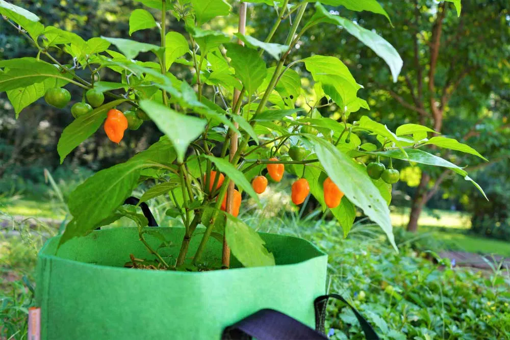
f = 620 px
- the grow bag rim longest visible dimension: 0.29 m
- distance from camera to the ripe orange pepper @ [115, 125]: 0.71 m
- the plant stem @ [153, 251] to the grow bag rim @ [174, 271] dist: 0.20 m
- the ripe orange pepper @ [115, 125] real-world length: 0.04 m
